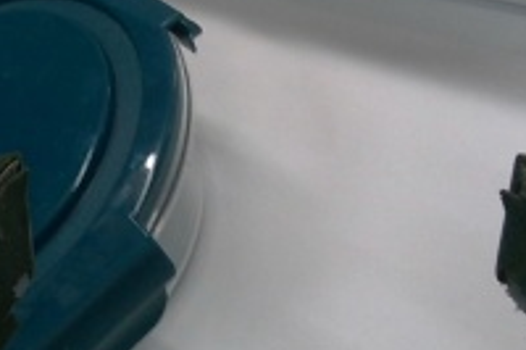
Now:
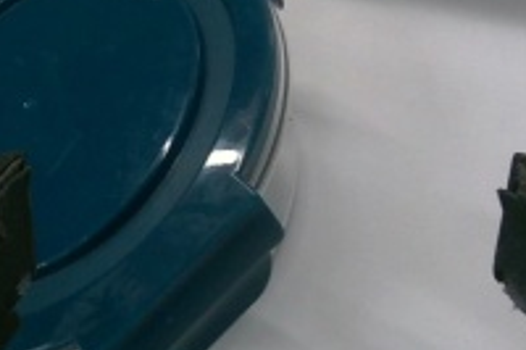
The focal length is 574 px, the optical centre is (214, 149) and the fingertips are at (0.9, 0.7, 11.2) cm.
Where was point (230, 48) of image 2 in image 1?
[137, 93]
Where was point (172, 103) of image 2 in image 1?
[81, 143]
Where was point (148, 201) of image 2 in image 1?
[54, 237]
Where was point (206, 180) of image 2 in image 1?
[106, 221]
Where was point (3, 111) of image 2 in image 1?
out of view
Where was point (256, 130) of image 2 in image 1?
[155, 173]
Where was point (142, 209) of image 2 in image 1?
[50, 242]
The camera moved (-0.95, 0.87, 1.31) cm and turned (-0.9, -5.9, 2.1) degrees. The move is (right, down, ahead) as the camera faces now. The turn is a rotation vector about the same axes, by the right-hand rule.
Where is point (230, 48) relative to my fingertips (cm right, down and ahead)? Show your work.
Same point in image 1: (137, 93)
Lens distortion: small
Without the rotation = (137, 93) rotated by (0.9, 5.9, -2.1) degrees = (194, 86)
Disparity in y = 86 − 48 = 38 px
Pixels from centre = 86 − 149 = -63 px
Depth = (focal length × move down − pixels from centre × move ahead) / disparity = (574 × 0.87 − (-63) × 1.31) / 38 = (499.38 − (-82.53)) / 38 = 581.91 / 38 = 15.3 cm
Right of the camera = (x − centre x) × depth / focal length = (230 − 214) × 15.3 / 574 = 0.4 cm
Down from the camera = (y − centre y) × depth / focal length = (48 − 149) × 15.3 / 574 = -2.7 cm
Offset = (right, down, depth) − fingertips = (0.4, -2.7, 15.3) − (0.9, 0.7, 11.2) = (-0.5, -3.4, 4.1) cm
If I closed now, would that point be between the fingertips? no
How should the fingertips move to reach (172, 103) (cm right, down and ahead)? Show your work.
Same point in image 1: (81, 143)
Lens distortion: small
Without the rotation = (81, 143) rotated by (0.9, 5.9, -2.1) degrees = (142, 138)
Disparity in y = 138 − 103 = 35 px
Pixels from centre = 138 − 149 = -11 px
Depth = (focal length × move down − pixels from centre × move ahead) / disparity = (574 × 0.87 − (-11) × 1.31) / 35 = (499.38 − (-14.41)) / 35 = 513.79 / 35 = 14.7 cm
Right of the camera = (x − centre x) × depth / focal length = (172 − 214) × 14.7 / 574 = -1.1 cm
Down from the camera = (y − centre y) × depth / focal length = (103 − 149) × 14.7 / 574 = -1.2 cm
Offset = (right, down, depth) − fingertips = (-1.1, -1.2, 14.7) − (0.9, 0.7, 11.2) = (-2.0, -1.9, 3.5) cm
If I closed now, would that point be between the fingertips? no
